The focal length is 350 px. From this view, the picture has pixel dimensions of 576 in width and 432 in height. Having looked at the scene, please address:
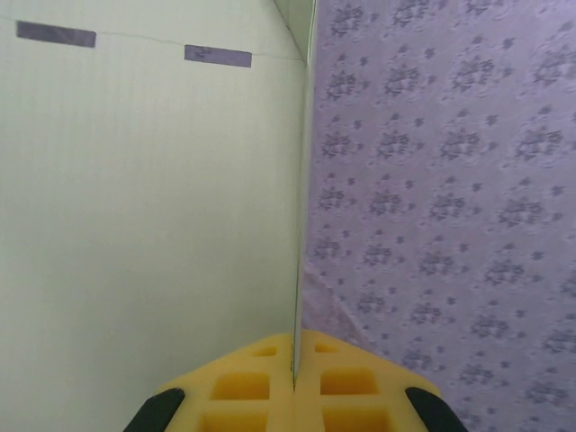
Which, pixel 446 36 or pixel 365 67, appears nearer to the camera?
pixel 446 36

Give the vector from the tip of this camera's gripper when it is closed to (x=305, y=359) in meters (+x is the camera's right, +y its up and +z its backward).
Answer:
(0.002, 0.006, 0.020)

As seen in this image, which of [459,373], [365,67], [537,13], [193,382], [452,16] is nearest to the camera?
[193,382]

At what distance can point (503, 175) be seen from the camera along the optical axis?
451 mm

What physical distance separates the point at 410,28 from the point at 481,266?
0.338 metres

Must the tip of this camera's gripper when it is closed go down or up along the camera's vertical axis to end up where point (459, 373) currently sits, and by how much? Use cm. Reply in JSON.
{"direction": "down", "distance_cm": 20.9}

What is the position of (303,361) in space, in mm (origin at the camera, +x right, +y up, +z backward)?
(3, -30, -72)

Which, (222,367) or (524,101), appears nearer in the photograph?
(222,367)

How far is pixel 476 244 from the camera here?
1.596 feet

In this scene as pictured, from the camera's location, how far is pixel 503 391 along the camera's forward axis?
519 mm

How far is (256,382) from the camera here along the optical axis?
0.072 meters

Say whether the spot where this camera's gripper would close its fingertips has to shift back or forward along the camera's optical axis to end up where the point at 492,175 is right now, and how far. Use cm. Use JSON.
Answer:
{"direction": "forward", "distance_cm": 36.4}

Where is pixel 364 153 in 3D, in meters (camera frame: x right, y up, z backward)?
(0.114, 0.095, -0.528)

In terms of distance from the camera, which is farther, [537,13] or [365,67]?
[365,67]

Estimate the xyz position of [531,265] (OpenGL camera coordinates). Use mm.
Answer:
(321, -65, -462)

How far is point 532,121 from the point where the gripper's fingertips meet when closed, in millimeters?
468

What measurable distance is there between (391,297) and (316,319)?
0.132 m

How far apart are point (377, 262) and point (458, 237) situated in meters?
0.127

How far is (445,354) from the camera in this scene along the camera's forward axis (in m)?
0.546

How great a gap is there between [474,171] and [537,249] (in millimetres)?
130

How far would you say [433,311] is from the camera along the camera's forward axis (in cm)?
53.9

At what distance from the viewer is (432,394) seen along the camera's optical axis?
0.198 feet

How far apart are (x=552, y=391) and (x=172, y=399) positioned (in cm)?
61.4

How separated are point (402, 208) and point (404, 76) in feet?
0.608

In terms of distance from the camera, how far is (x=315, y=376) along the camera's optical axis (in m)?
0.068

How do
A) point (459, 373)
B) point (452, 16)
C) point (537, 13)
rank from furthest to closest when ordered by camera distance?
point (459, 373)
point (452, 16)
point (537, 13)

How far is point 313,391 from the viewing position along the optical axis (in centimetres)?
6.3
